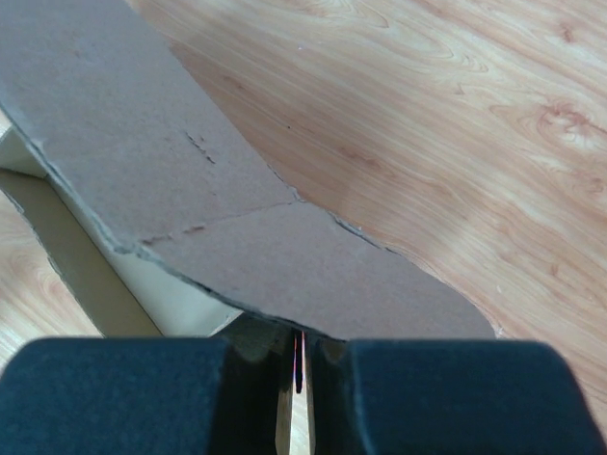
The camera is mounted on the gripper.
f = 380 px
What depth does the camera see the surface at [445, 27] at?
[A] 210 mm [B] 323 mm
B

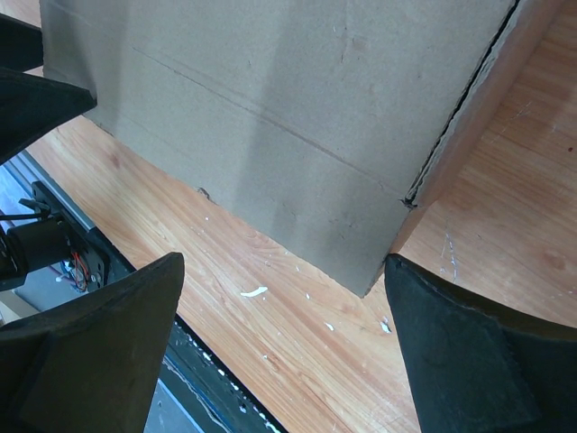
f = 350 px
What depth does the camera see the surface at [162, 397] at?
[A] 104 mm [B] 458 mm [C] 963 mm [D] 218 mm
B

